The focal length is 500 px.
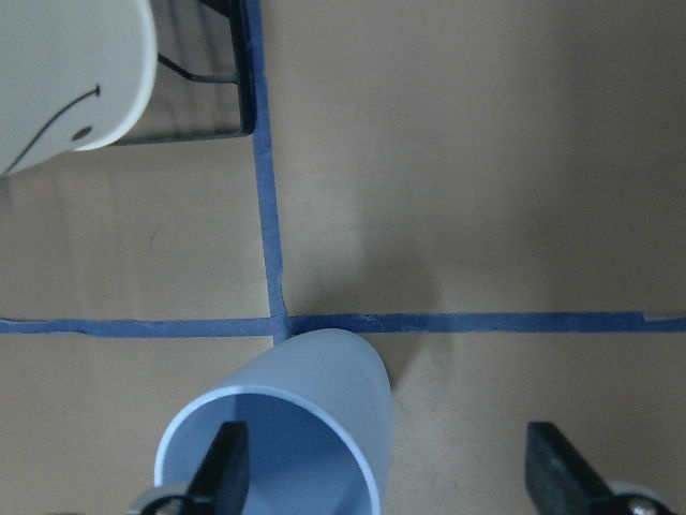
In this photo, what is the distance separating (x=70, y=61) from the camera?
0.147 meters

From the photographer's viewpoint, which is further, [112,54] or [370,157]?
[370,157]

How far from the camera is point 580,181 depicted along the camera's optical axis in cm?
22.5

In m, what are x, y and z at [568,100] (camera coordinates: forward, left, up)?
(0.221, -0.099, 0.071)

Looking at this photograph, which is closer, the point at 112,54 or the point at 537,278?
the point at 112,54

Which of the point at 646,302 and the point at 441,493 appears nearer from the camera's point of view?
the point at 646,302

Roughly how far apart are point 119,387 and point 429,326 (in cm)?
18.6

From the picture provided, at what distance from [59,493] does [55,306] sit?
124mm

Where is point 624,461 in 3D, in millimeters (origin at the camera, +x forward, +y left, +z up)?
(238, -134, -97)

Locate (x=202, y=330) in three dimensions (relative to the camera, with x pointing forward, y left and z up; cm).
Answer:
(27.7, 8.0, -4.0)

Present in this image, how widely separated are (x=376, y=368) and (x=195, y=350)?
0.110 meters

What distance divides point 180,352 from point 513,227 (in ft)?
0.628

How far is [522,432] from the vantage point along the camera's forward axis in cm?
24.7

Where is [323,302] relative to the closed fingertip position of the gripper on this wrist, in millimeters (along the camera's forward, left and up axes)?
(99, 24, 35)

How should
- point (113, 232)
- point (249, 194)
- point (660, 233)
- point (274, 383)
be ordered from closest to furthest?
point (274, 383) < point (660, 233) < point (249, 194) < point (113, 232)

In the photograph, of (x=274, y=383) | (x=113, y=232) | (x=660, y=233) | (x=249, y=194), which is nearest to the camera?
(x=274, y=383)

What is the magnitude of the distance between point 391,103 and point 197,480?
184 mm

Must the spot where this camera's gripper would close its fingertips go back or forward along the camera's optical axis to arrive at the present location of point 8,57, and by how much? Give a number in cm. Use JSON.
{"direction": "back", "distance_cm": 3.3}

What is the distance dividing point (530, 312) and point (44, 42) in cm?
21.7

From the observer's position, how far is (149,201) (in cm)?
27.2

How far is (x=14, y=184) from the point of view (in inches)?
11.36

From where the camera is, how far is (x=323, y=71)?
242mm

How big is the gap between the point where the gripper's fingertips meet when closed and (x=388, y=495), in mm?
128

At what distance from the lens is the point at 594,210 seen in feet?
0.739

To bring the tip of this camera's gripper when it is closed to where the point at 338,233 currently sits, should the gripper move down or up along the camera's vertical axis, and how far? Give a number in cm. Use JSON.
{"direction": "up", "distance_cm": 7.1}

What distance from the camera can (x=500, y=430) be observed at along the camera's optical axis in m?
0.249

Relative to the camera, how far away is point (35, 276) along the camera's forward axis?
29.5cm
